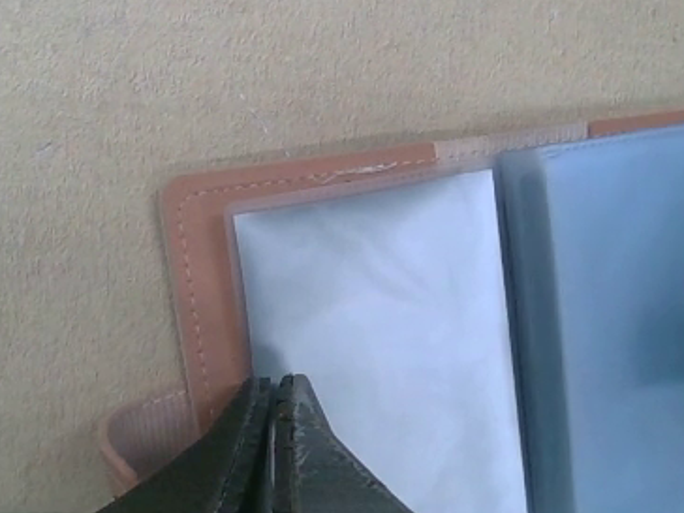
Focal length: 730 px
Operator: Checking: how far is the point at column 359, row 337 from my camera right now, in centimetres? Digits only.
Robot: 15.5
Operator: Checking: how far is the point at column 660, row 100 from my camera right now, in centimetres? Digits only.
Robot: 18.3
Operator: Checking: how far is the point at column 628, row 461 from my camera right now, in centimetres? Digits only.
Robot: 17.0
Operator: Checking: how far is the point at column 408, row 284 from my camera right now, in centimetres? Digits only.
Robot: 15.6
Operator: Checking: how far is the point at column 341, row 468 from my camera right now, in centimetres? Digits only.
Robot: 9.3
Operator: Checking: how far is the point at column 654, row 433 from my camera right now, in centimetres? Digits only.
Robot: 17.2
